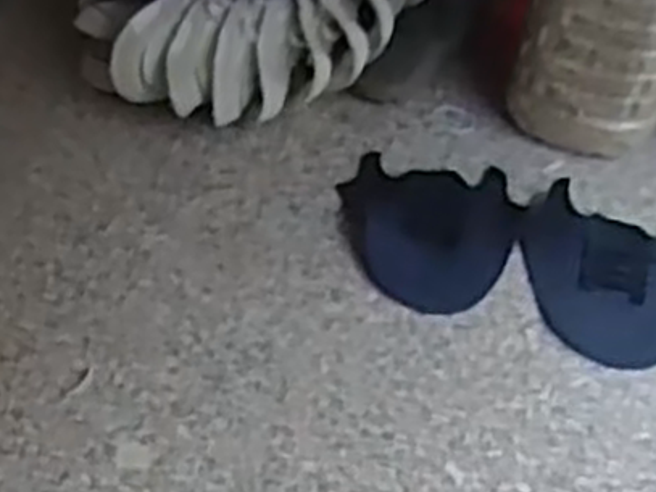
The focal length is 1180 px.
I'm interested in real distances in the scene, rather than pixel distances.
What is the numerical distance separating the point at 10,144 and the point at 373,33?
46.8cm

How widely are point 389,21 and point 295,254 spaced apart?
0.369 m

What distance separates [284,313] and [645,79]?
0.547m

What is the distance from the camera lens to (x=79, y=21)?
1466 millimetres

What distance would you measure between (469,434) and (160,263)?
0.363 metres

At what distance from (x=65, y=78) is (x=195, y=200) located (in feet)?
0.917

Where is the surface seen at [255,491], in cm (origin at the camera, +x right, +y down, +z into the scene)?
(-6.4, 21.3, 102.3)

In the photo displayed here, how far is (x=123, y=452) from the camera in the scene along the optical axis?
1033 mm

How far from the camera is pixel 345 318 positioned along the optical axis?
1.213 m

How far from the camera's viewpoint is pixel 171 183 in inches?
52.80

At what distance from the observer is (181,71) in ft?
4.545

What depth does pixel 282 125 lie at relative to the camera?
4.739 ft

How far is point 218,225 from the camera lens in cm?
130.0

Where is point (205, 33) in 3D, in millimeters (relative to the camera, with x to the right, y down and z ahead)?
(-147, -254, 1407)

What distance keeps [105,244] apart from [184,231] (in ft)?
0.296

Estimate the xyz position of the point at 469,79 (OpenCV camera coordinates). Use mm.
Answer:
(188, -224, 1633)

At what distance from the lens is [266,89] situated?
1.414 m

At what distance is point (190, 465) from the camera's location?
1035 millimetres
